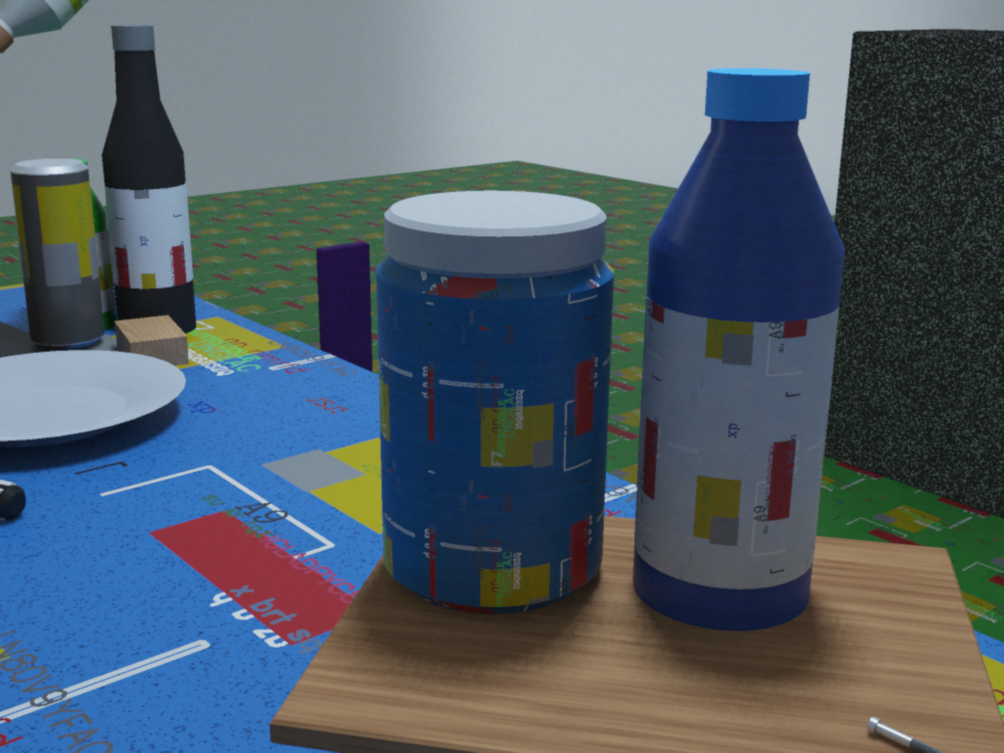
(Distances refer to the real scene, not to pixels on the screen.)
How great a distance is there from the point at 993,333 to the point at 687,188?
210.2 centimetres

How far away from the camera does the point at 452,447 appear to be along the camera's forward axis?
363 mm

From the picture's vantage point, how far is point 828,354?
1.185ft

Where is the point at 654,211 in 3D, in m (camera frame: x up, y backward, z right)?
(0.765, -5.487, 0.706)

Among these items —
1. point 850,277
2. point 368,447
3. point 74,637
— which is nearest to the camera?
point 74,637

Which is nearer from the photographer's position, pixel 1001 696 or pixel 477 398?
pixel 477 398

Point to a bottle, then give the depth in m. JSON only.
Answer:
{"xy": [146, 191], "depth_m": 0.879}

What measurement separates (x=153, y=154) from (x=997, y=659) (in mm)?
664

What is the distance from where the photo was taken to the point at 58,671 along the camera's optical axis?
18.60 inches

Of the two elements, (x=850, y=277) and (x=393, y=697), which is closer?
(x=393, y=697)

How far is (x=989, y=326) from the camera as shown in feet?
7.435

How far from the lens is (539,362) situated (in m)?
0.355

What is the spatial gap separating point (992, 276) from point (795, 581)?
80.99 inches

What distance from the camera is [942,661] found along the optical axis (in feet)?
1.184

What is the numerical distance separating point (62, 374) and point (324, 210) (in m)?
4.729

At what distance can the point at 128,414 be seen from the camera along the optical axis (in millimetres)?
714

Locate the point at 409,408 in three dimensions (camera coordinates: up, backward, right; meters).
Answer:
(-0.010, -0.368, -0.029)

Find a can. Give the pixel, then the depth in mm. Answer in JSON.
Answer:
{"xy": [58, 252], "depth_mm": 850}

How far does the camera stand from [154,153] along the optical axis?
2.871 ft
